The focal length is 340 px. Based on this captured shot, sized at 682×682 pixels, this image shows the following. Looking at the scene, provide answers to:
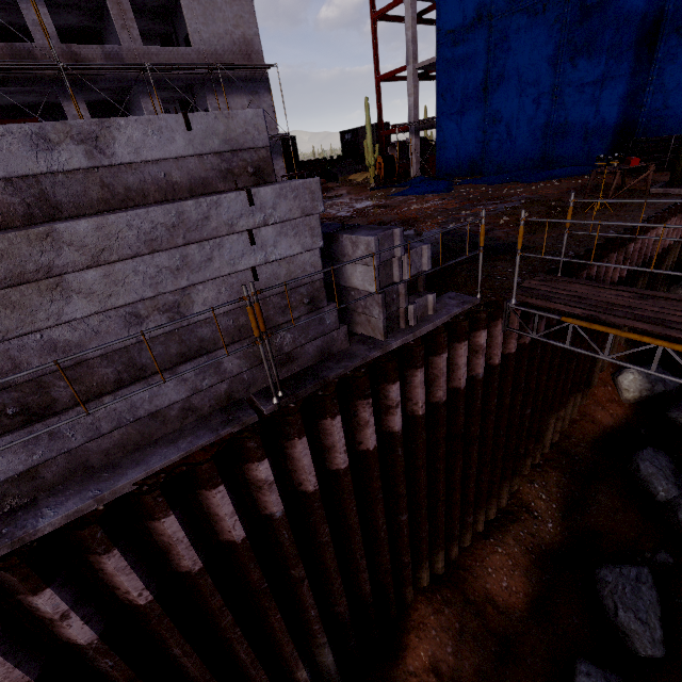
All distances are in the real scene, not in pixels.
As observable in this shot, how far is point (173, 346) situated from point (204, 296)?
23.7 inches

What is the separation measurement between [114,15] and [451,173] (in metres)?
21.9

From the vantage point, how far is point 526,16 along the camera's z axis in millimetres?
17703

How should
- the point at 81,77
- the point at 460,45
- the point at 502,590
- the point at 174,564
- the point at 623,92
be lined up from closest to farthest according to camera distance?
1. the point at 174,564
2. the point at 502,590
3. the point at 623,92
4. the point at 81,77
5. the point at 460,45

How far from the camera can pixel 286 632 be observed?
197 inches

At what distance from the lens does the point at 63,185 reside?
3.08 metres

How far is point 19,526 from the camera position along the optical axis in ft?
9.52

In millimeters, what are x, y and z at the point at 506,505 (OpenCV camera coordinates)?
(4389, 4360, 9031)

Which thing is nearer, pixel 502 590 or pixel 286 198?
pixel 286 198

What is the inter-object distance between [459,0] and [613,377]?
23.2 m

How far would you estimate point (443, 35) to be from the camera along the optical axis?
2139 cm

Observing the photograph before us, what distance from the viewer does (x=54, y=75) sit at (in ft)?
58.5

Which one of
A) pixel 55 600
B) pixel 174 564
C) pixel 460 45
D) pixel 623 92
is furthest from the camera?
pixel 460 45

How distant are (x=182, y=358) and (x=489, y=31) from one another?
1013 inches

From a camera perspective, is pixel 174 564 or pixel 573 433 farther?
pixel 573 433

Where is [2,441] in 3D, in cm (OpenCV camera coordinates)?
(-284, 84, 286)

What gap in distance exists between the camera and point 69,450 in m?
3.18

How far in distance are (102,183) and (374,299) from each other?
3.22 metres

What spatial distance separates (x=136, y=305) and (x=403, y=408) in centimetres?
375

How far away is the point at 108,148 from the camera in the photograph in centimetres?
317

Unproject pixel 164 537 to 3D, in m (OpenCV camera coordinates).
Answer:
(-1.75, 1.95, 3.38)

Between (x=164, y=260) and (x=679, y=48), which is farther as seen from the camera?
(x=679, y=48)

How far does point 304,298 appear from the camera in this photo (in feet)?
13.8
